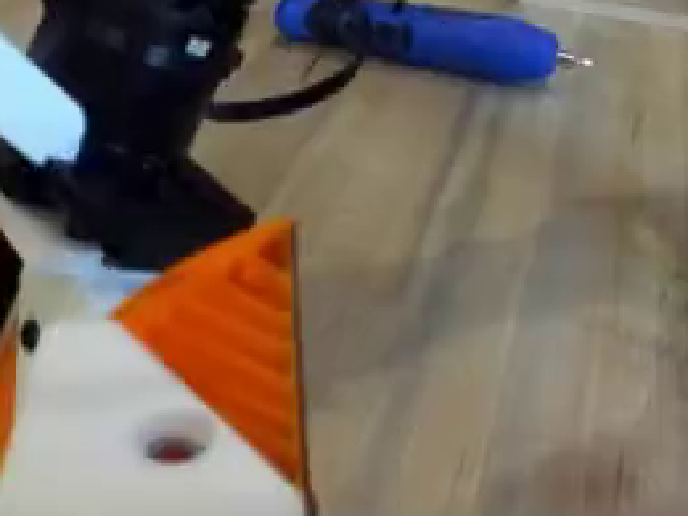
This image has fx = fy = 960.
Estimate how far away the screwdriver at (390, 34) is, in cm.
73.7
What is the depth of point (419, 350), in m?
0.44
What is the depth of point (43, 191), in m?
0.28
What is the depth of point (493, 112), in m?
0.66
